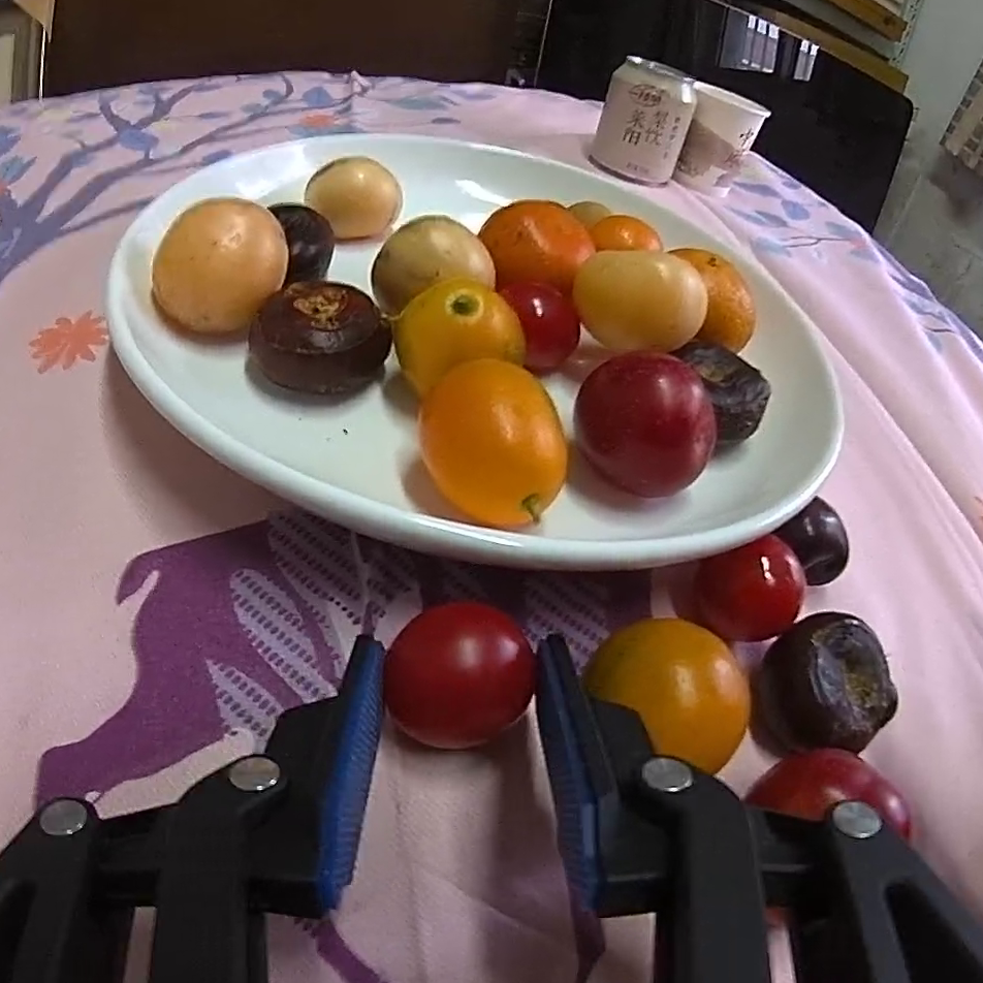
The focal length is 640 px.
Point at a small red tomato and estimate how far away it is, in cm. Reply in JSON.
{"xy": [460, 674], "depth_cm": 11.5}
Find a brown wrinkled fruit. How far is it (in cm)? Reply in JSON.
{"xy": [829, 683], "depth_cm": 13.1}
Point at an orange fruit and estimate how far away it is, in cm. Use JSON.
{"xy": [669, 693], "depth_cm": 11.5}
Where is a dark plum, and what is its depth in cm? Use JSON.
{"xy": [814, 540], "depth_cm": 16.3}
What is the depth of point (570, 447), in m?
0.185
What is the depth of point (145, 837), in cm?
6.8
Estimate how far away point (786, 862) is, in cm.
6.4
